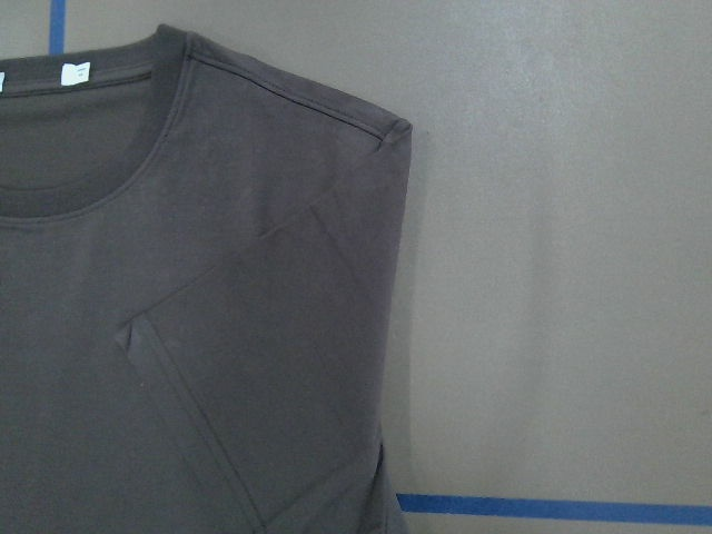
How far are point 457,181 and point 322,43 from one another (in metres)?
0.112

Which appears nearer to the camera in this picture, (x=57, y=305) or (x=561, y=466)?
(x=561, y=466)

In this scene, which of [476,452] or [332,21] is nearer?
[476,452]

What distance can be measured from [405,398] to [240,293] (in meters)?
0.109

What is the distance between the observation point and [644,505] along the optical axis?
264 mm

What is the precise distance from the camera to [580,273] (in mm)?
273

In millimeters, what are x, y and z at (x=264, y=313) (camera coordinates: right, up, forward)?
(-52, -27, 287)

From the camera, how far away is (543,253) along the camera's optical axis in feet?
0.905

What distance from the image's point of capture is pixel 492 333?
0.277 metres

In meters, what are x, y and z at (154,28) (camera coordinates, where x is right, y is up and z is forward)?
(-0.122, 0.142, 0.307)

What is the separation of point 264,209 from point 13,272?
15.8 cm

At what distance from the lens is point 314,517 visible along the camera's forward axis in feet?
0.911

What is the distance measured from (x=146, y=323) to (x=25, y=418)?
9.4 centimetres

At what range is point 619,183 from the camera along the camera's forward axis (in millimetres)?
273

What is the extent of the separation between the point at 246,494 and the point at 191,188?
175 millimetres

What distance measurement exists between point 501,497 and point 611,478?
57mm

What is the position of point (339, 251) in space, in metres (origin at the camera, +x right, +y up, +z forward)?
(-0.010, 0.007, 0.285)

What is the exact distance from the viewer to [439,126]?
28.6 cm

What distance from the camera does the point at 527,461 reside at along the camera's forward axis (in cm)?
27.2

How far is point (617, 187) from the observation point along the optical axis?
0.896 feet
